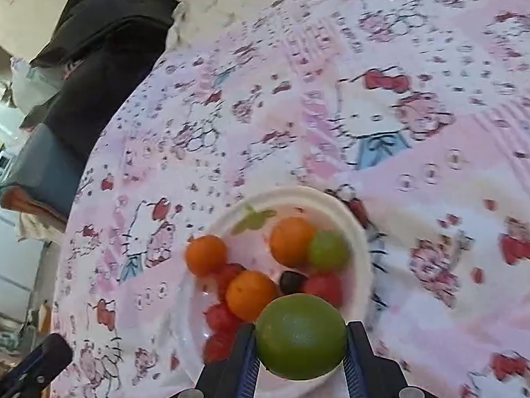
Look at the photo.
The true width of the lime is 3 cm.
